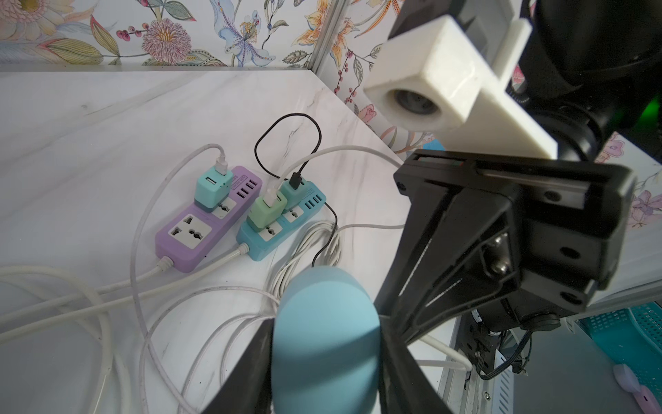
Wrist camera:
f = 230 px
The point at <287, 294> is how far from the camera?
8.3 centimeters
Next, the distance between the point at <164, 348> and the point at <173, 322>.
2.3 centimeters
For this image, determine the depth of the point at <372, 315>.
8.1 centimeters
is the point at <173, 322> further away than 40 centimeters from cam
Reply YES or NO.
NO
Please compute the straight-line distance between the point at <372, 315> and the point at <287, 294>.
3.1 centimeters
